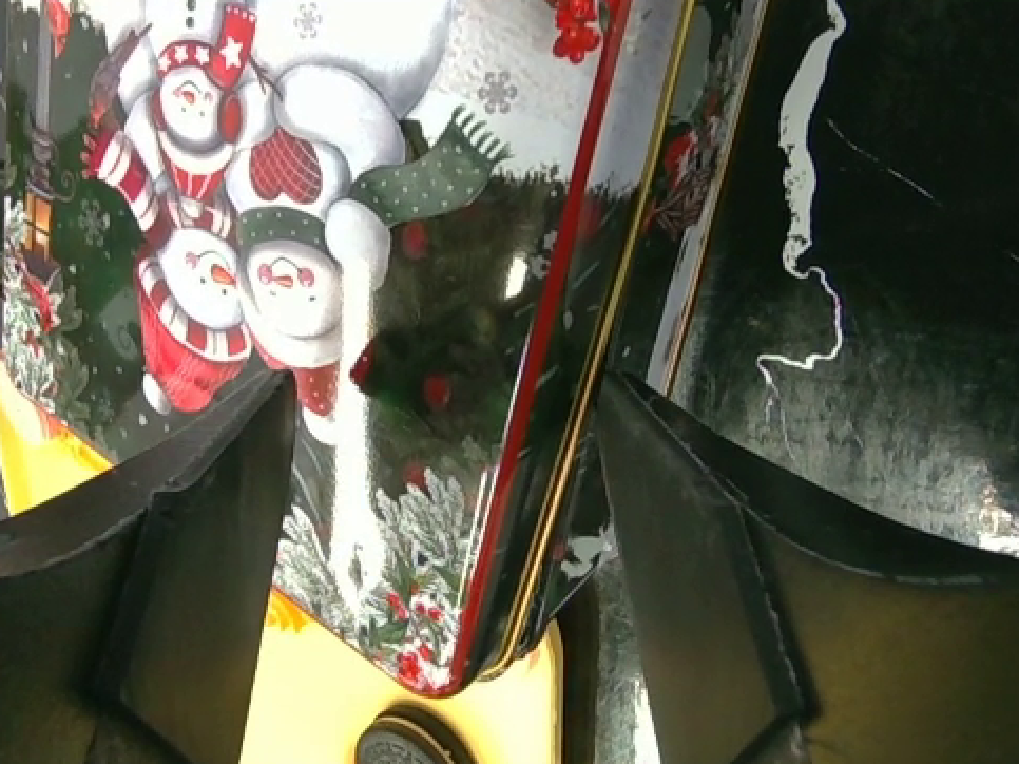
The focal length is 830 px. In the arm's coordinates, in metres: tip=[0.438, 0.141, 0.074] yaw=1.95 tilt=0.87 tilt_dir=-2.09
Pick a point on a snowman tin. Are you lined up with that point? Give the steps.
Snowman tin: pixel (342, 43)
Spot straight below the gripper: (443, 388)
Error right in the picture ~ -0.017 m
Error up in the picture ~ 0.061 m
Picture right, in the arm's axes = (cos(yaw), sin(yaw)) = (cos(1.95), sin(1.95)) = (-0.370, 0.929)
Picture up, in the arm's axes = (-sin(yaw), cos(yaw)) = (-0.929, -0.370)
Move = error right * picture right + error up * picture up = -0.017 * (-0.370, 0.929) + 0.061 * (-0.929, -0.370) = (-0.050, -0.038) m
Goal = tip + move = (0.438, 0.141) + (-0.050, -0.038) = (0.388, 0.103) m
Distance to move = sqrt((-0.050)**2 + (-0.038)**2) = 0.063 m
Lined up (within 0.02 m)? 0.063 >= 0.02, so no
